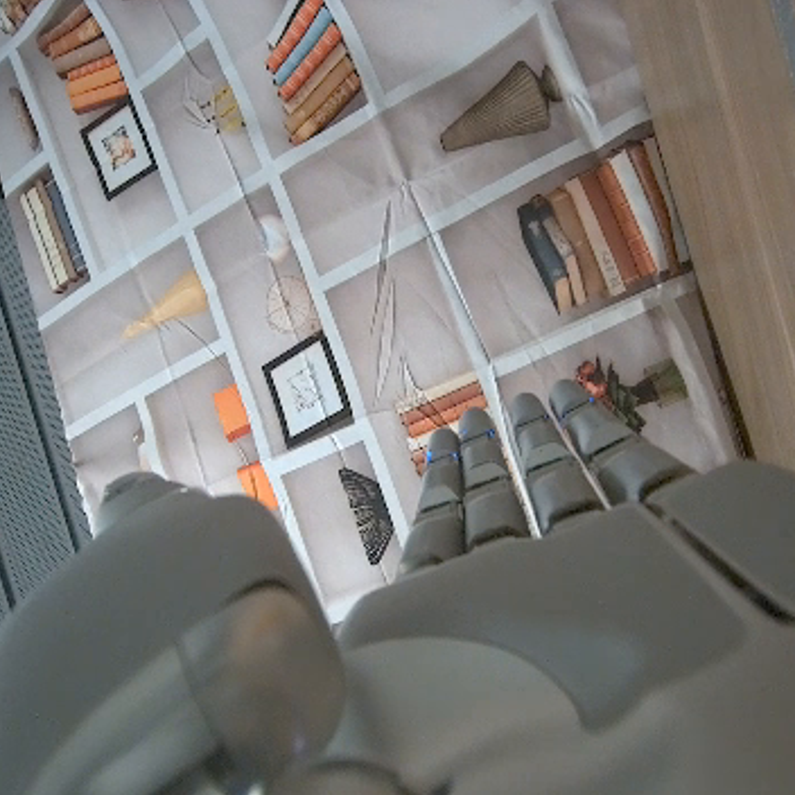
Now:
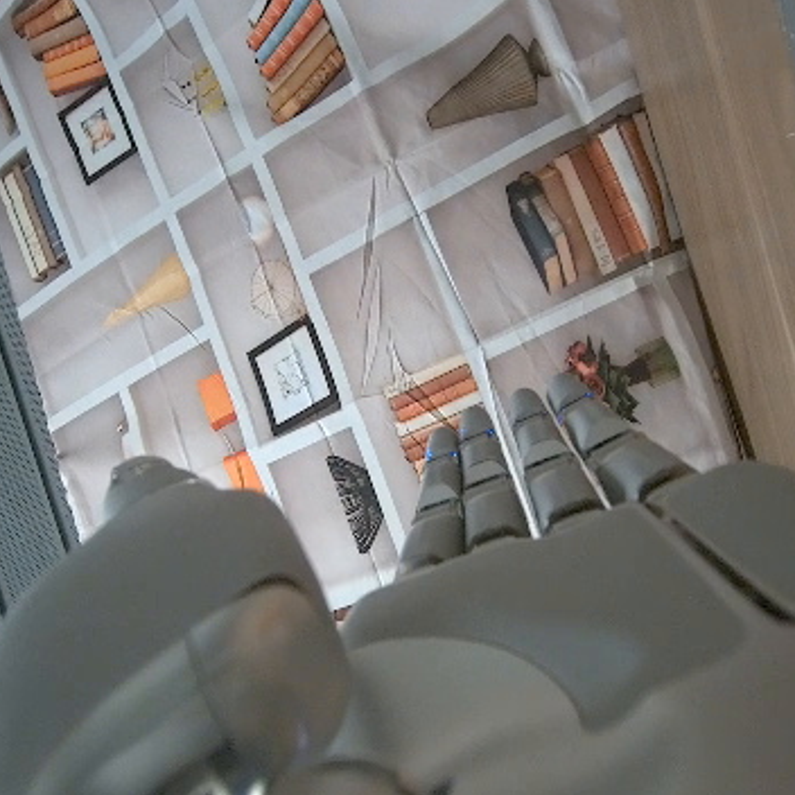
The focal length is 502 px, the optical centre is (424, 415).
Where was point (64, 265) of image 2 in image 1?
[83, 278]
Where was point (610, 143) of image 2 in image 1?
[620, 168]
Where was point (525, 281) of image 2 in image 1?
[535, 301]
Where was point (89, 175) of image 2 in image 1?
[109, 190]
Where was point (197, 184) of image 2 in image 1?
[215, 201]
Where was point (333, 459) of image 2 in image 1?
[345, 472]
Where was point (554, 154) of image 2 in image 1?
[565, 177]
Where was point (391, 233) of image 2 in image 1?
[405, 253]
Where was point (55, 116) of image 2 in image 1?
[77, 132]
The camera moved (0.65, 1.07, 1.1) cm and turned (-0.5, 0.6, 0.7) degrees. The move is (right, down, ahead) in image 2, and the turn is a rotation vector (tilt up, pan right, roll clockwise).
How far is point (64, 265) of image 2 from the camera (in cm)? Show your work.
Same point in image 1: (83, 278)
Lens distortion: small, but non-square pixels can throw off triangulation
Depth ≈ 70.2 cm
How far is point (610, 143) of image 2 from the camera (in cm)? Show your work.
Same point in image 1: (620, 168)
Lens distortion: small, but non-square pixels can throw off triangulation
Depth ≈ 51.3 cm
